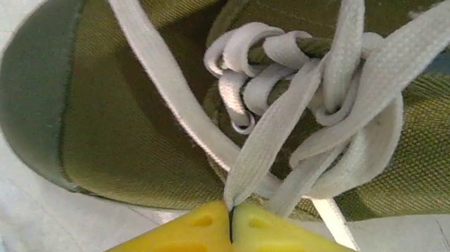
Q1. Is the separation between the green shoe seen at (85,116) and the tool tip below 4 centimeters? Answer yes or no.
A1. no

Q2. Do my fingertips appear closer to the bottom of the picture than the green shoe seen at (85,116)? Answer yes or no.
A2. yes

